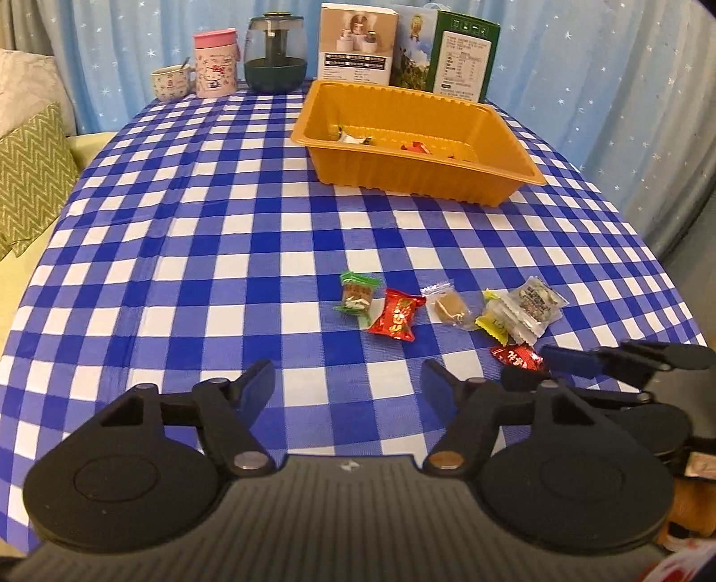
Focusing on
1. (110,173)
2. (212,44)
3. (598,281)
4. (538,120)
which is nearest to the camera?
(598,281)

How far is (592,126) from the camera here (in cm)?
76.6

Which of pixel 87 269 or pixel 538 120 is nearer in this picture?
pixel 87 269

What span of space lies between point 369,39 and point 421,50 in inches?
3.72

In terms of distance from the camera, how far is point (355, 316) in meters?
0.248

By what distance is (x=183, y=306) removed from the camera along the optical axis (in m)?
0.237

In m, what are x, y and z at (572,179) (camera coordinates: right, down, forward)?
(0.382, -0.176, 0.457)

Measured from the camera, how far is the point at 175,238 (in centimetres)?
28.3

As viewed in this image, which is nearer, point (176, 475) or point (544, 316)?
point (176, 475)

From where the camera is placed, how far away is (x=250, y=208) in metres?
0.320

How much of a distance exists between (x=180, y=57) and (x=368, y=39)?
65.7 centimetres

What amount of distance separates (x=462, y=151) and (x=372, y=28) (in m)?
0.280

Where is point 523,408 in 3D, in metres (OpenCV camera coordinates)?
(0.049, 0.035, 0.080)

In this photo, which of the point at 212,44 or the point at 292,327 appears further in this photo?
the point at 212,44

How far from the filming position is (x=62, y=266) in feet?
0.807

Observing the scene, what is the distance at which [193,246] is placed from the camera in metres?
0.280

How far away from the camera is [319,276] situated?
0.271 meters

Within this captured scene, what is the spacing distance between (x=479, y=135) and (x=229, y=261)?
396mm

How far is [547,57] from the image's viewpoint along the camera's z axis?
63.6cm

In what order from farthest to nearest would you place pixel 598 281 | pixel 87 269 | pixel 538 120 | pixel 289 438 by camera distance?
1. pixel 538 120
2. pixel 598 281
3. pixel 87 269
4. pixel 289 438

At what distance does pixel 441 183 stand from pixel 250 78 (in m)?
0.458

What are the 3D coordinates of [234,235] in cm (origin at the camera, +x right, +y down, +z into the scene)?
(-10.4, -4.4, 29.3)

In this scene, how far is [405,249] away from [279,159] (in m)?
0.201
